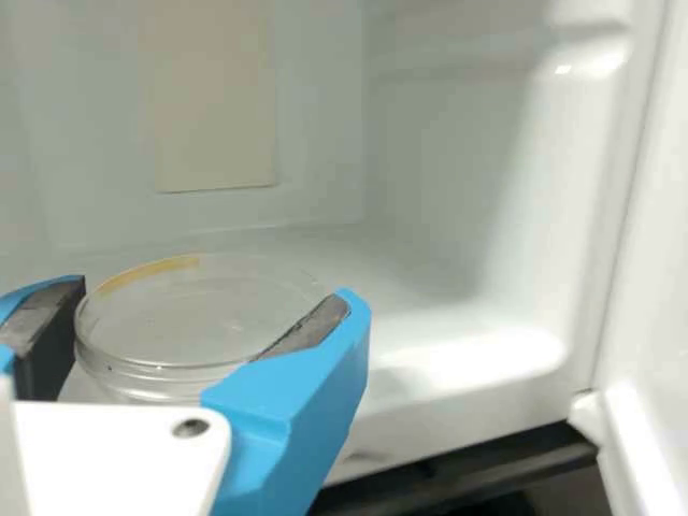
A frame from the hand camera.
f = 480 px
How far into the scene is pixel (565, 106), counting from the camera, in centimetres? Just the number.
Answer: 20.7
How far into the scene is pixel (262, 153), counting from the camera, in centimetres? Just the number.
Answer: 40.5
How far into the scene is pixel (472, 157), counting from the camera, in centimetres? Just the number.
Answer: 28.0
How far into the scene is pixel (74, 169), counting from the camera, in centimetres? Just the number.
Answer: 37.0
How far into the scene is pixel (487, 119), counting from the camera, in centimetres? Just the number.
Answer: 26.3
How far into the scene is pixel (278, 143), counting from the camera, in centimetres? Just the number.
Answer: 40.6
